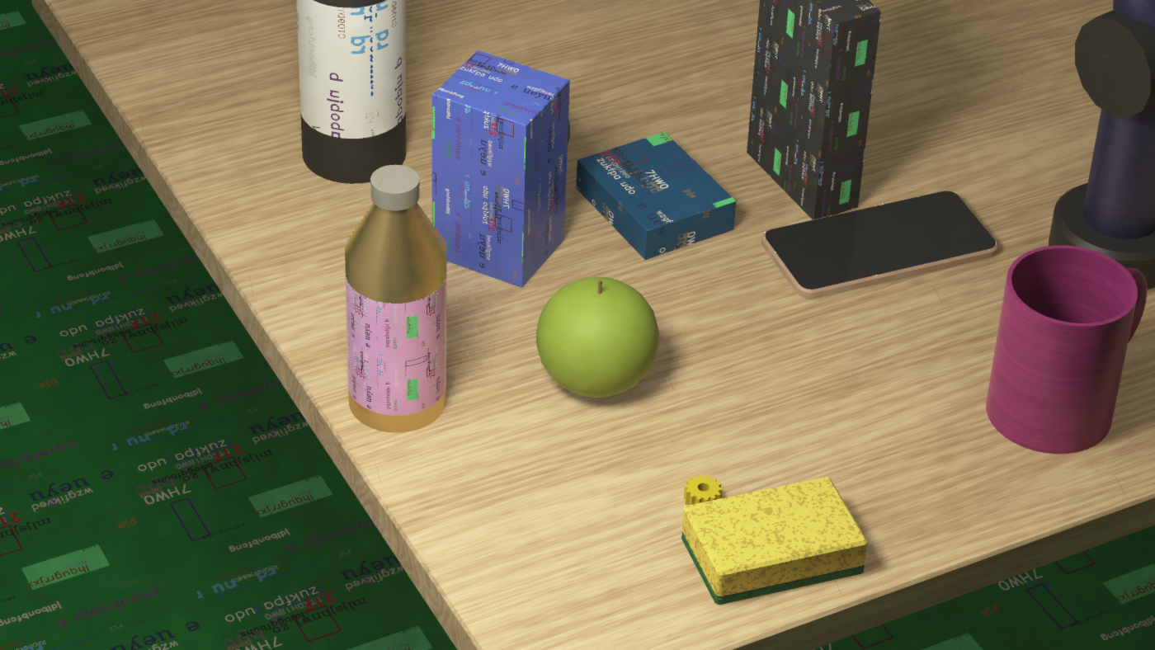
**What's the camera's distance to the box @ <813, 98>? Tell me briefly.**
It's roughly 1.95m from the lens.

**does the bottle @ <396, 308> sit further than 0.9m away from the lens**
yes

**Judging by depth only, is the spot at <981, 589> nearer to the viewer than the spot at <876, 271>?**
no

